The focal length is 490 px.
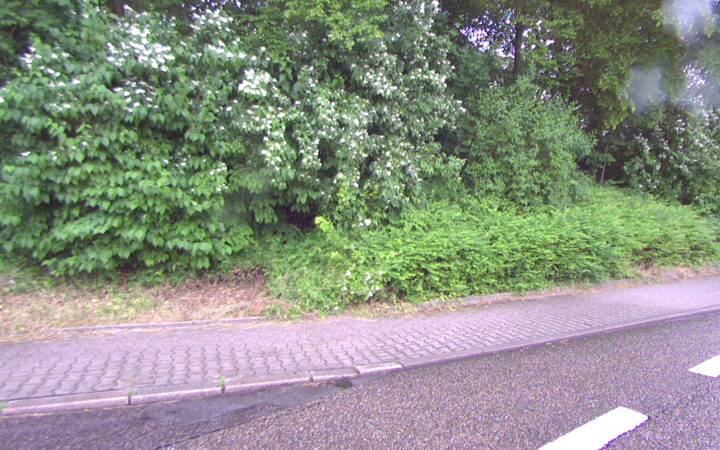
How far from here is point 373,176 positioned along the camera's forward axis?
23.9 ft

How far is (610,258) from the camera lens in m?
8.85

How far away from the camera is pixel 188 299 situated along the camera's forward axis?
6.54m

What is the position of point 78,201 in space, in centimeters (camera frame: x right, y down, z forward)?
(-350, -29, 640)

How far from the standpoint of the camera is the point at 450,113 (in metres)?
8.93

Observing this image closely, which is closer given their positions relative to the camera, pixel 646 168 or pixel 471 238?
pixel 471 238

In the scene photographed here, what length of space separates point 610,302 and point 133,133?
719 centimetres

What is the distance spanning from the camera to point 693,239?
1057cm

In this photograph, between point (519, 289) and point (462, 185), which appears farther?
point (462, 185)

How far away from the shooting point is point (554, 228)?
8254 mm

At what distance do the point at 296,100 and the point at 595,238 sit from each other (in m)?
5.77

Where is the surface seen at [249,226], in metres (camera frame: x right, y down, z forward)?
(-1.63, 0.02, 7.45)

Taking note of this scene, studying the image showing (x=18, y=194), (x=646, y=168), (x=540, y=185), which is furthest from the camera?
(x=646, y=168)

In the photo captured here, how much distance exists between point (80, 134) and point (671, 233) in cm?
1077

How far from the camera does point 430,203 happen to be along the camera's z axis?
8182mm

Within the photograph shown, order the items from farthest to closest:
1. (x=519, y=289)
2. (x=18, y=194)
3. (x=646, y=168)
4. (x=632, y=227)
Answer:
(x=646, y=168), (x=632, y=227), (x=519, y=289), (x=18, y=194)

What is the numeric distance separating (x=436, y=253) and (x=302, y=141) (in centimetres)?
248

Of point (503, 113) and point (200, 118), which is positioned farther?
point (503, 113)

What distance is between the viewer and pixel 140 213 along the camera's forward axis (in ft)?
20.8

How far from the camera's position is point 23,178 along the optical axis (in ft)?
20.1

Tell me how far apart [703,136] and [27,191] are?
14677 millimetres

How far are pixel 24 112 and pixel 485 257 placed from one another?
6192mm

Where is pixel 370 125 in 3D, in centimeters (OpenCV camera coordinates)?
(17, -146, 744)
